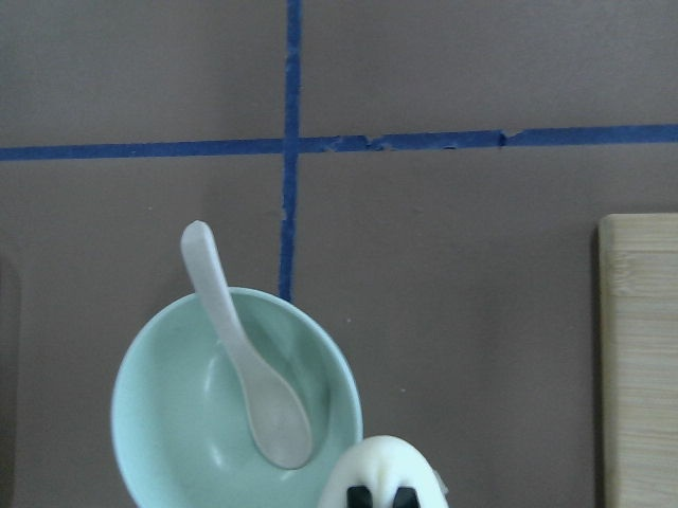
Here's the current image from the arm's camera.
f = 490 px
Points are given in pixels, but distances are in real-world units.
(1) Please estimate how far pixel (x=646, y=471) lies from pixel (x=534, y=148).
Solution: 17.5 cm
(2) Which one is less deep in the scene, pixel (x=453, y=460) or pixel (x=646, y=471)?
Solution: pixel (x=646, y=471)
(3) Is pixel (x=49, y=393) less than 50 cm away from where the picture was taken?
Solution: yes
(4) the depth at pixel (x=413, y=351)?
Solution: 28.4 cm
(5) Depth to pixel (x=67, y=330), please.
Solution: 34.0 cm
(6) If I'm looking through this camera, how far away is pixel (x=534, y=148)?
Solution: 27.7 cm
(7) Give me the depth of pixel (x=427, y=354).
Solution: 28.2 cm
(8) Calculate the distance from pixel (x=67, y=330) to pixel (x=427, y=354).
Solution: 24.7 cm
